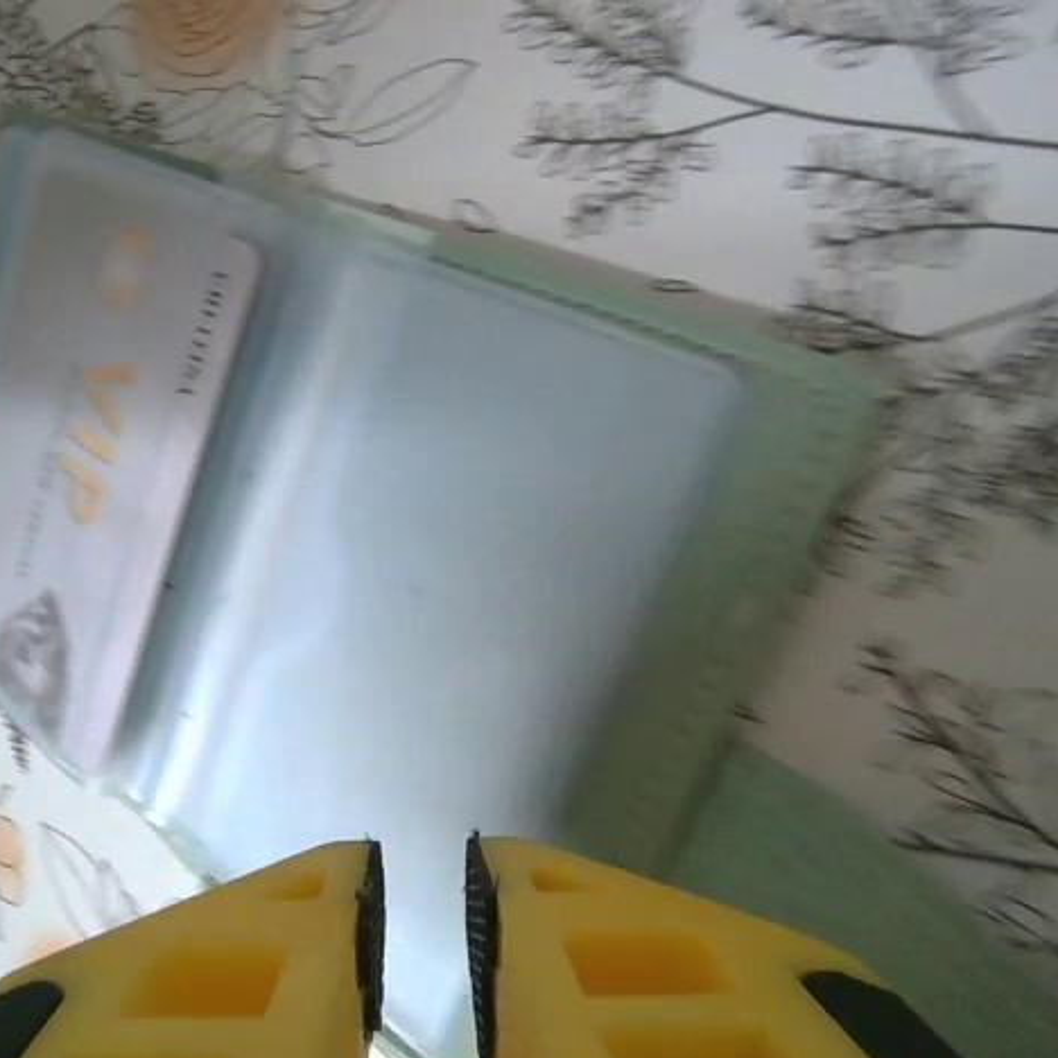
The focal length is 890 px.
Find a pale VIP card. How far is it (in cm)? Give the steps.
Pixel: (125, 317)
Endpoints: (1, 697), (158, 194)
Size in the image = sqrt((158 - 1)^2 + (697 - 194)^2) = 527 px
Real size: about 9.0 cm
Distance = focal length * real size / size in the image = 890 * 9.0 / 527 = 15.2 cm
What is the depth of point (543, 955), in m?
0.066
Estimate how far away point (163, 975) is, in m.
0.068
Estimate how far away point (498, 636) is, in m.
0.113
